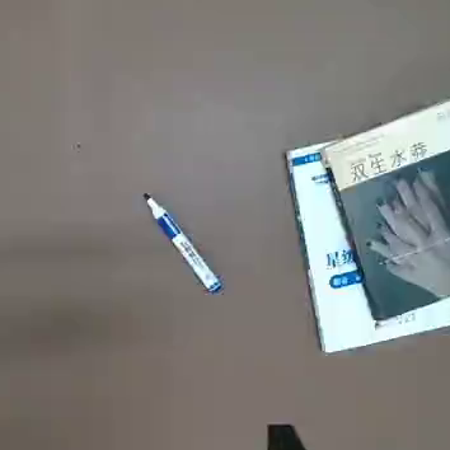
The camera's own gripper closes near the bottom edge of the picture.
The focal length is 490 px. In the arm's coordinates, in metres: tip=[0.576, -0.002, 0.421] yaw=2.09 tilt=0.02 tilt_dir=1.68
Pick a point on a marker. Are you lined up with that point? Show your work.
Marker: pixel (162, 216)
Spot straight below the gripper: (140, 259)
Gap right in the picture ≈ 0.024 m
Gap up in the picture ≈ 0.048 m
Picture right, in the arm's axes = (cos(yaw), sin(yaw)) = (cos(2.09), sin(2.09)) = (-0.496, 0.868)
Picture up, in the arm's axes = (-sin(yaw), cos(yaw)) = (-0.868, -0.496)
Move = gap right * picture right + gap up * picture up = 0.024 * (-0.496, 0.868) + 0.048 * (-0.868, -0.496) = (-0.054, -0.003) m
Goal = tip + move = (0.576, -0.002) + (-0.054, -0.003) = (0.522, -0.005) m
Distance to move = sqrt((-0.054)^2 + (-0.003)^2) = 0.054 m
Lined up (within 0.02 m)? 0.054 >= 0.02, so no
